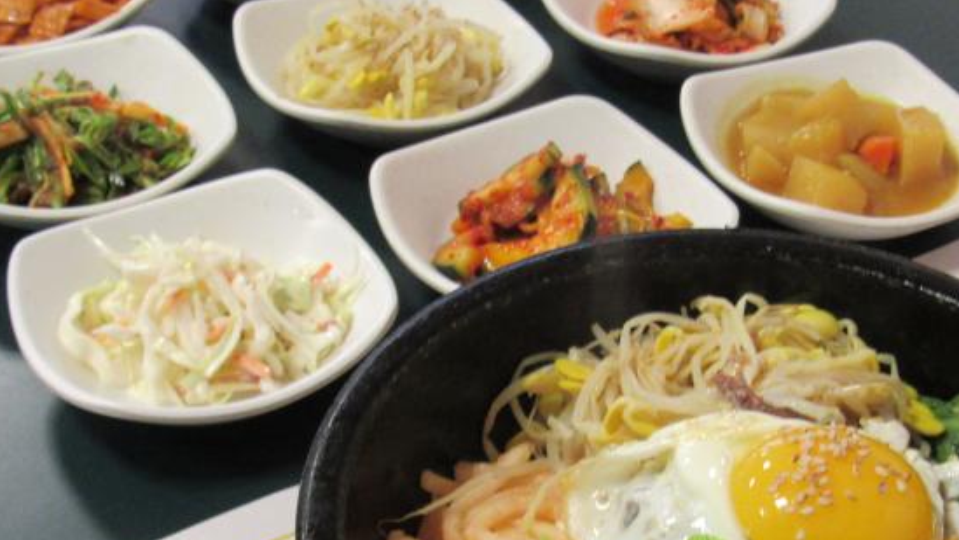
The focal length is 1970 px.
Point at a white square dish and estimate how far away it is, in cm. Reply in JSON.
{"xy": [203, 215], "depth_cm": 60.4}
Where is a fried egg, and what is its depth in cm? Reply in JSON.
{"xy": [799, 533], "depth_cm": 41.8}
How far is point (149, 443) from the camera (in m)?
0.546
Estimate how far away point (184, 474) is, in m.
0.536
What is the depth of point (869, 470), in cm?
42.7
